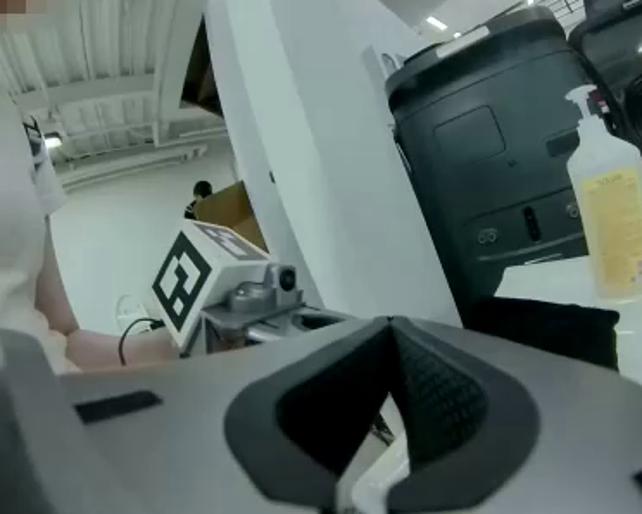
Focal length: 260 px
**Would you say point column 171, row 144 sits under 7 m away from the camera? Answer in JSON.**
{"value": true}

**Is point column 437, row 271 more distant from the camera than 0.4 m? Answer in JSON.**
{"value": true}

**From this vantage point, how far off is point column 152, row 194 in m? Answer in JSON.**
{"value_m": 3.79}

**i need the depth for point column 168, row 92
[m] Answer in JSON.**
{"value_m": 2.21}

